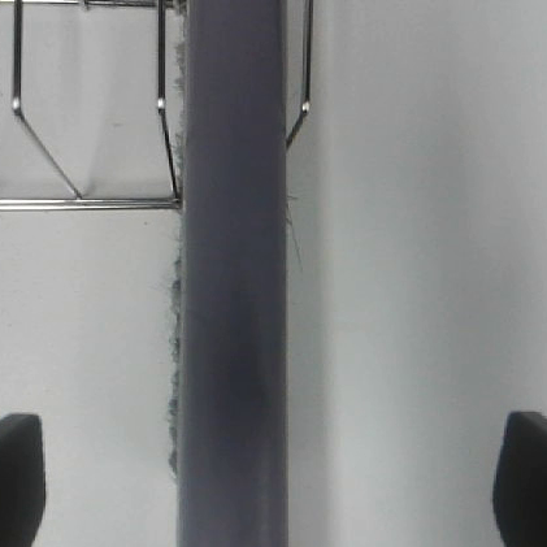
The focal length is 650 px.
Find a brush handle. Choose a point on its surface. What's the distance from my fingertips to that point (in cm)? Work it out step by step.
Where the fingertips would meet: pixel (273, 458), depth ≈ 12.0 cm
Brush handle: pixel (234, 338), depth ≈ 16.6 cm
Ahead = object depth − fingertip depth = 16.6 − 12.0 = 4.6 cm
Right of the fingertips ≈ -1.0 cm
Down from the fingertips ≈ -1.9 cm
Distance = √(ahead² + right² + down²) = √(4.6² + (-1.0)² + (-1.9)²) = 5.1 cm
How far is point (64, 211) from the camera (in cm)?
26.8
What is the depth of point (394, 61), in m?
0.28
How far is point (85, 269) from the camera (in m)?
0.27
